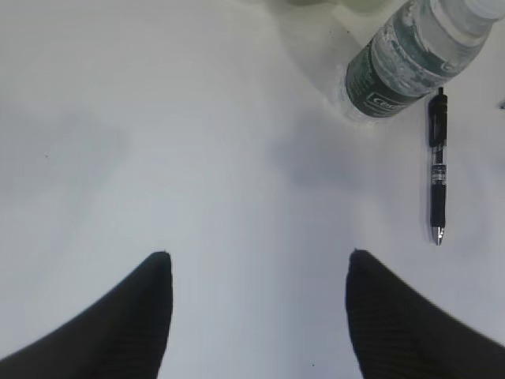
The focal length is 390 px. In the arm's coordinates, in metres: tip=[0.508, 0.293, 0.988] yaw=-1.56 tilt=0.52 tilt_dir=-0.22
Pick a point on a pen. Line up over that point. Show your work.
Pen: at (437, 108)
Spot straight below the gripper: (223, 248)
Gap right in the image ≈ 0.196 m
Gap up in the image ≈ 0.130 m
Image right, in the arm's axes = (cos(yaw), sin(yaw)) = (cos(-1.56), sin(-1.56)) = (0.011, -1.000)
Image up, in the arm's axes = (-sin(yaw), cos(yaw)) = (1.000, 0.011)
Move = gap right × image right + gap up × image up = 0.196 × (0.011, -1.000) + 0.130 × (1.000, 0.011) = (0.132, -0.195) m
Goal = tip + move = (0.508, 0.293) + (0.132, -0.195) = (0.640, 0.098) m
Length of the move = √(0.132² + (-0.195)²) = 0.235 m
Lined up to begin with (within 0.02 m)? 0.235 ≥ 0.02, so no
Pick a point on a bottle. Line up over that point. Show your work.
Bottle: at (432, 39)
Spot straight below the gripper: (223, 248)
Gap right in the image ≈ 0.116 m
Gap up in the image ≈ 0.131 m
Image right, in the arm's axes = (cos(yaw), sin(yaw)) = (cos(-1.56), sin(-1.56)) = (0.011, -1.000)
Image up, in the arm's axes = (-sin(yaw), cos(yaw)) = (1.000, 0.011)
Move = gap right × image right + gap up × image up = 0.116 × (0.011, -1.000) + 0.131 × (1.000, 0.011) = (0.132, -0.115) m
Goal = tip + move = (0.508, 0.293) + (0.132, -0.115) = (0.640, 0.178) m
Length of the move = √(0.132² + (-0.115)²) = 0.175 m
Lined up to begin with (within 0.02 m)? 0.175 ≥ 0.02, so no
